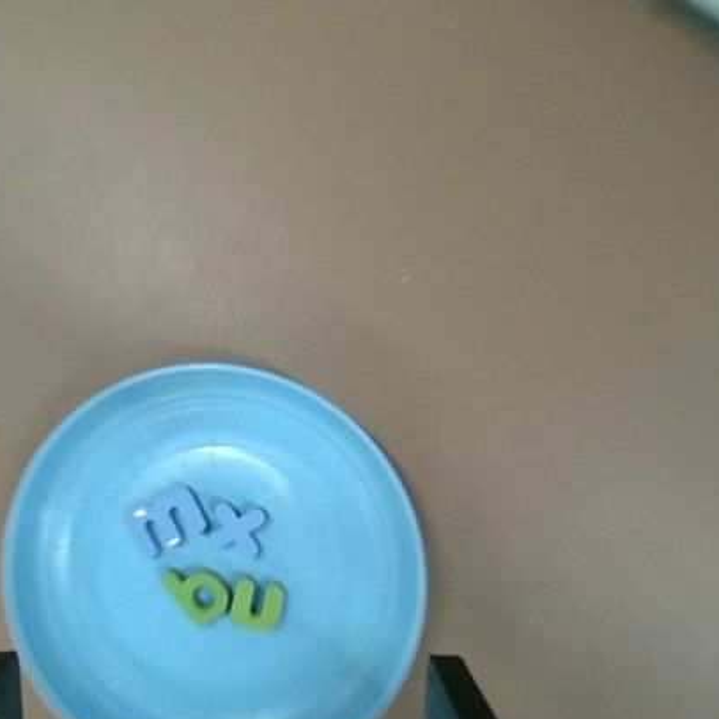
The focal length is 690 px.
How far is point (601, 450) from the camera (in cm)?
32.9
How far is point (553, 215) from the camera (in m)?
0.328
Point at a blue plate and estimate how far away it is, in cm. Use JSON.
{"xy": [215, 558], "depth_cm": 34.3}
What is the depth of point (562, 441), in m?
0.331
